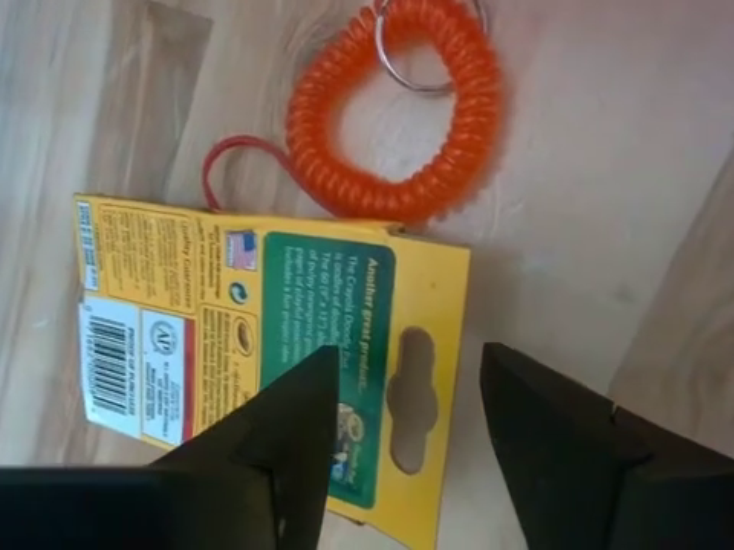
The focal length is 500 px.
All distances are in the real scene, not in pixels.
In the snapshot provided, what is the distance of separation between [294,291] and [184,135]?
2.57 inches

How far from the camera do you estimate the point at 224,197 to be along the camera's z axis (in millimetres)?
143

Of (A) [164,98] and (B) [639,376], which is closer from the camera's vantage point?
(B) [639,376]

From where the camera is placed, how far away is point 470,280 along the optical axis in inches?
4.64

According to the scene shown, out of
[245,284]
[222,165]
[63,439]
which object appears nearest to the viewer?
[245,284]

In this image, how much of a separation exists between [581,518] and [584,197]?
0.068 m

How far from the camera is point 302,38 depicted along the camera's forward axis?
13.0 cm

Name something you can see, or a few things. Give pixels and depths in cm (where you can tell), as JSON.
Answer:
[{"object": "yellow-orange card packet", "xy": [268, 359], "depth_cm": 12.3}, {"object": "orange coil ring", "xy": [398, 107]}]

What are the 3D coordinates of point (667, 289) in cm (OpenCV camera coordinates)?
(6.3, 0.3, 10.3)

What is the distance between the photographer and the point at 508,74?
0.365 feet

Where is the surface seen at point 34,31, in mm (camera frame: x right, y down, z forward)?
(-112, -82, 167)

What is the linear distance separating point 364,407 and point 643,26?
3.95 inches

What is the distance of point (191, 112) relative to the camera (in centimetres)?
14.5

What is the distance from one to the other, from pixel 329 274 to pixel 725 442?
9.0cm

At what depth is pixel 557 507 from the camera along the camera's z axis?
0.232 feet

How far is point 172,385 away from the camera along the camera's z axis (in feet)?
0.448

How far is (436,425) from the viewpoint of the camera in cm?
10.7

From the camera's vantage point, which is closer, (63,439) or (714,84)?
(714,84)
